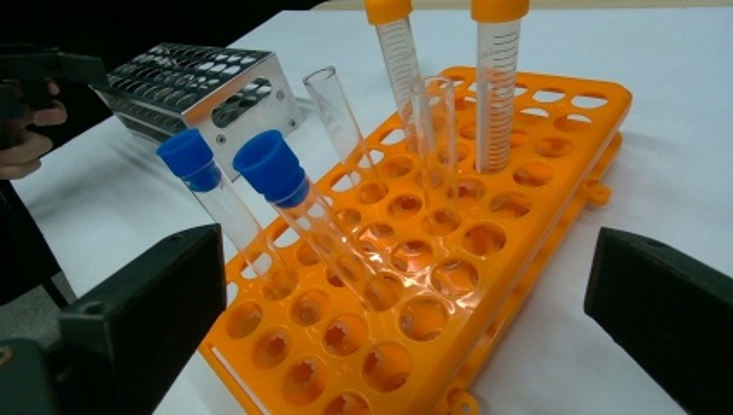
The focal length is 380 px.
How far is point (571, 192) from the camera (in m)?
0.170
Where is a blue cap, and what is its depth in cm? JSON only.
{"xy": [265, 163], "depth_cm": 9.9}
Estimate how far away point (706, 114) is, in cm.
23.6
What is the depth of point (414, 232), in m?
0.174
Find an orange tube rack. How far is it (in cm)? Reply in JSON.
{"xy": [308, 355], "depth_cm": 14.6}
